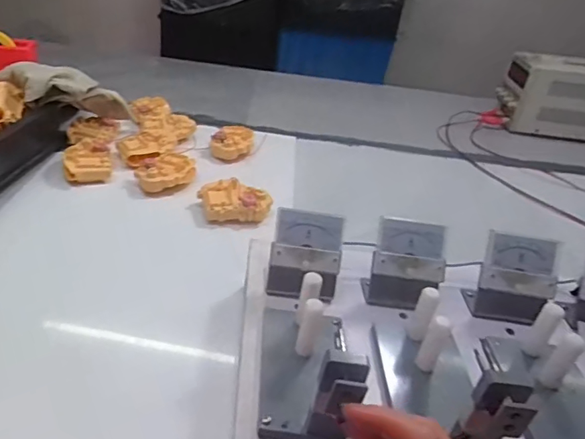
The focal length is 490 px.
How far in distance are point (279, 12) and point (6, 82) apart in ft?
5.481

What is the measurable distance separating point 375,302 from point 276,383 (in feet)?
0.487

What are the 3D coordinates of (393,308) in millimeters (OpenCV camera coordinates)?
(94, 84, 486)

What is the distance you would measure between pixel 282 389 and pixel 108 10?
8.668 feet

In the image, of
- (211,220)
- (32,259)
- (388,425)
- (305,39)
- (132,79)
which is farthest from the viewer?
(305,39)

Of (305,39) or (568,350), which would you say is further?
(305,39)

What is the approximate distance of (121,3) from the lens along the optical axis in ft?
8.065

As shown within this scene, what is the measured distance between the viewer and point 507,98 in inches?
48.06

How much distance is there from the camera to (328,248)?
0.473 metres

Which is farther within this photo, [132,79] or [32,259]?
[132,79]

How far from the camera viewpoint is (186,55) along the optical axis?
2.194 meters

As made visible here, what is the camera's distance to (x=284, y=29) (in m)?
2.197

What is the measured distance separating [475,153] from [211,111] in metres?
0.580

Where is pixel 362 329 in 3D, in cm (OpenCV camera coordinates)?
(6.1, 9.8, 45.5)

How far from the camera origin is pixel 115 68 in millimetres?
1321

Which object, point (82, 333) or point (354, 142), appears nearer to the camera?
point (82, 333)

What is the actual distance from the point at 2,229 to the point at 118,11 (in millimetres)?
2266

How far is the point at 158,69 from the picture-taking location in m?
1.294

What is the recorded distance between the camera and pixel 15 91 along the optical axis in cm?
69.5

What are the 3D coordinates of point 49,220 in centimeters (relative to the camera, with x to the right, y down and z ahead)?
(-32.7, 0.2, 62.6)

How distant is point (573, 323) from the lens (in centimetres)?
51.1

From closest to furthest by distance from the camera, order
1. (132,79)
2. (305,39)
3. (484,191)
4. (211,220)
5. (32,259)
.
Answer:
1. (32,259)
2. (211,220)
3. (484,191)
4. (132,79)
5. (305,39)

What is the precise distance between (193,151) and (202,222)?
22.0 centimetres
